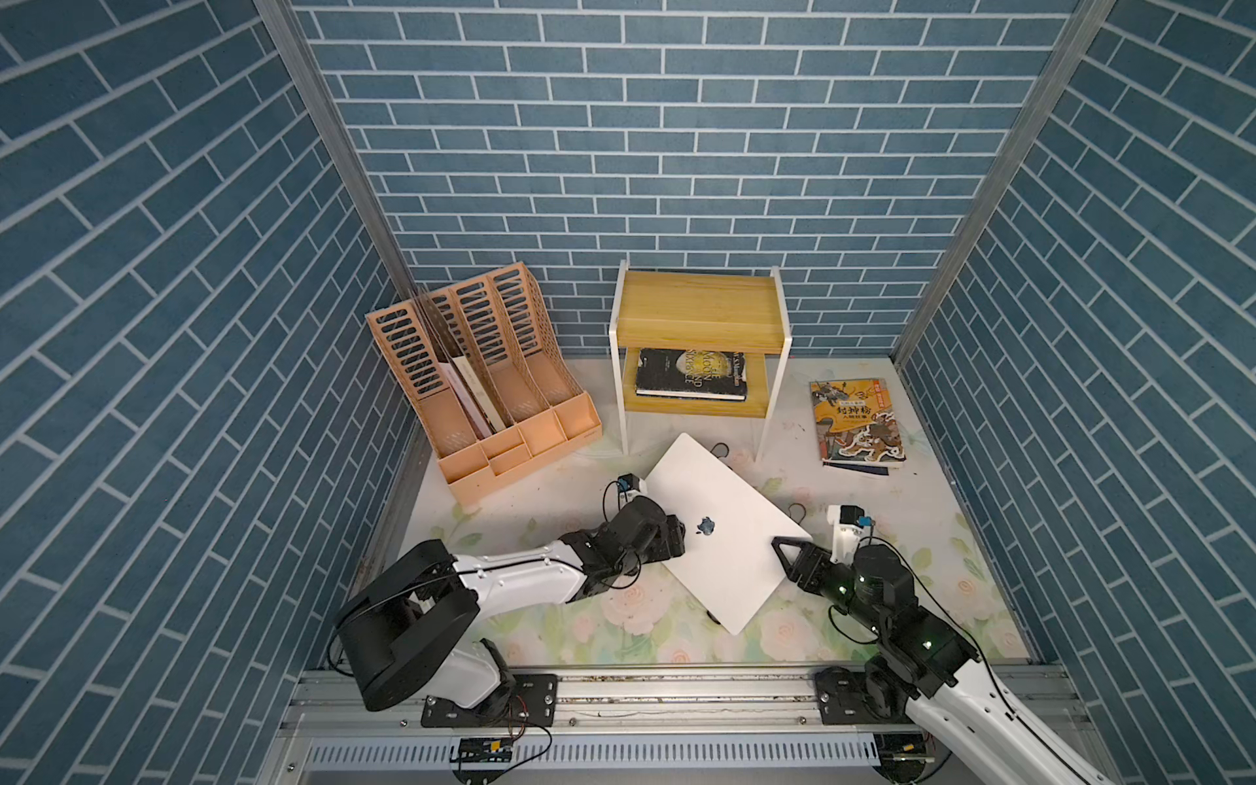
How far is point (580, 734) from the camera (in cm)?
72.7
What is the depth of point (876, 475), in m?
1.008
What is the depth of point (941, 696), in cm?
56.7
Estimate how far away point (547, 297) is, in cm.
112.7
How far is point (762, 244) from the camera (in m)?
1.026
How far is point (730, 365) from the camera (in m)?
0.976
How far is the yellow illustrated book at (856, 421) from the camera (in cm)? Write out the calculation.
Endpoints: (816, 425), (895, 417)
True span ≈ 17.2 cm
Apparent span = √((895 - 816)² + (425 - 417)²) = 79 px
Focal length ≈ 480 px
Depth = focal length · true span / apparent span = 480 · 17.2 / 79 = 104.5 cm
